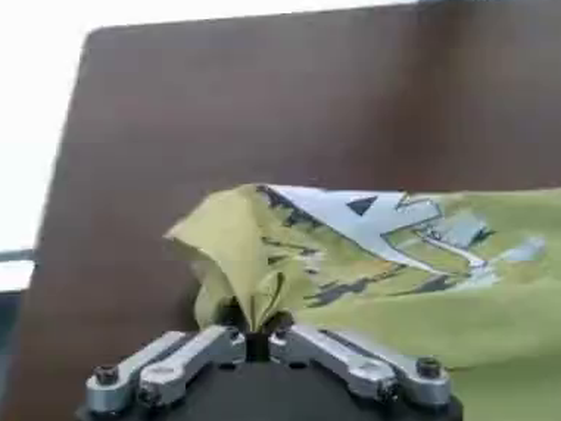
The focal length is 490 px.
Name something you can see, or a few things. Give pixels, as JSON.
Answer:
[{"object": "green shirt", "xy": [248, 276]}]

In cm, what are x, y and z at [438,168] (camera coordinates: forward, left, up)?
(40.5, -12.5, 3.4)

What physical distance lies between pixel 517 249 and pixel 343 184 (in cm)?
12.7

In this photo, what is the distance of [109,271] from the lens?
319 millimetres

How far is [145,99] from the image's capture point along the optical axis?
1.492ft

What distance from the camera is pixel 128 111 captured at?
1.443 ft

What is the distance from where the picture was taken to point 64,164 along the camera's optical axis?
0.384 m

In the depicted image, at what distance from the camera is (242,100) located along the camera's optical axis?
465 millimetres

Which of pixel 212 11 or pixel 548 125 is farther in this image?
pixel 212 11

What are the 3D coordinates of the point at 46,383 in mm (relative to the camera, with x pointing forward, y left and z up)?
(263, 132, -98)

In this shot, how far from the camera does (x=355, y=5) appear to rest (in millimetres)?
769

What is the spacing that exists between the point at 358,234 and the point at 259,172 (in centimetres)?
11.0

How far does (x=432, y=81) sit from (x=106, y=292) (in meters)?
0.373

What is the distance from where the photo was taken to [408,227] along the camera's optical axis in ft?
1.066

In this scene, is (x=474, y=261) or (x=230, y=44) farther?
(x=230, y=44)

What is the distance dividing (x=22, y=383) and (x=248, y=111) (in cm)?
29.5

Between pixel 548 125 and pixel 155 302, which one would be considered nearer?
pixel 155 302

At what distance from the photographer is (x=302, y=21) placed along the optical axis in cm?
57.8
